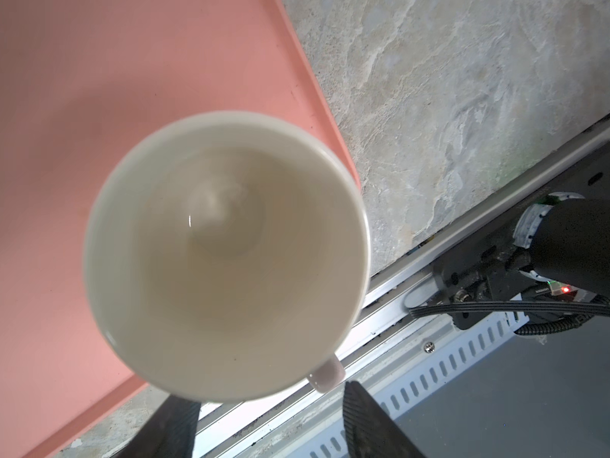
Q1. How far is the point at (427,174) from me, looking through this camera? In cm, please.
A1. 22.1 cm, roughly.

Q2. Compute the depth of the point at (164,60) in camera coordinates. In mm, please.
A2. I'd say 144 mm.

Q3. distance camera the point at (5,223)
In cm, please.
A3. Somewhere near 12.8 cm.

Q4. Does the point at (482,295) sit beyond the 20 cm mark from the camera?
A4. Yes

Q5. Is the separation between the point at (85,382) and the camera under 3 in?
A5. No

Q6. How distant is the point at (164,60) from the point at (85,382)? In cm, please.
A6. Looks like 20.4 cm.

